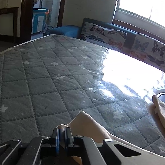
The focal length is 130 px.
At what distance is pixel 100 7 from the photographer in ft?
5.841

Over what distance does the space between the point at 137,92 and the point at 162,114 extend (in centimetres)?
9.5

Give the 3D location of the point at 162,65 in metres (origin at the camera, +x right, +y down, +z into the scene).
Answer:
(1.137, -0.261, 1.635)

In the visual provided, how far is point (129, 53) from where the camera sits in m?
1.737

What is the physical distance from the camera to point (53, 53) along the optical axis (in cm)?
41.9

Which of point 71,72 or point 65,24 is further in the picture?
point 65,24

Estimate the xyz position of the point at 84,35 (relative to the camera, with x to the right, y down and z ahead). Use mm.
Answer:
(49, -639, 1740)

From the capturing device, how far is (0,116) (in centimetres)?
16.9

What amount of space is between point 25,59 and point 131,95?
29.4cm

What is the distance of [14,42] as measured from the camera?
242.4 cm

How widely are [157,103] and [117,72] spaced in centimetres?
16.1

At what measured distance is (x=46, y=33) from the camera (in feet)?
4.291

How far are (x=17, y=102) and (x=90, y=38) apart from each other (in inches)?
64.94

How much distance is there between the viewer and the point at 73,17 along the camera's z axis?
6.342ft

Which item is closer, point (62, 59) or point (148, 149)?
point (148, 149)

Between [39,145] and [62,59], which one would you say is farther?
[62,59]

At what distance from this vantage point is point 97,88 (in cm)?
29.4
